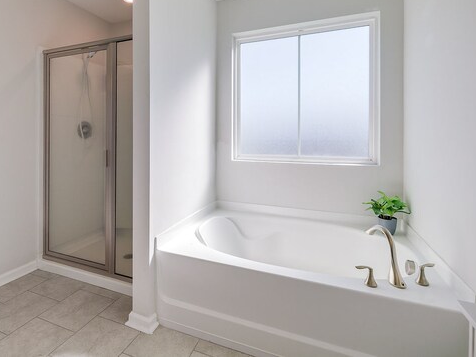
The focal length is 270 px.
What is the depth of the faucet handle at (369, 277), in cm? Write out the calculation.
Edge pixels: (362, 265), (375, 288)
True size ≈ 12.7 cm
Size in the image = √((375 − 362)² + (288 − 265)²) = 26 px
Depth = focal length × true size ÷ size in the image = 270 × 12.7 ÷ 26 = 131.9 cm
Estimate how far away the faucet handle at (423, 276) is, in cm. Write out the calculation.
Edge pixels: (427, 262), (421, 286)
True size ≈ 11.7 cm
Size in the image = √((427 − 421)² + (286 − 262)²) = 25 px
Depth = focal length × true size ÷ size in the image = 270 × 11.7 ÷ 25 = 126.4 cm
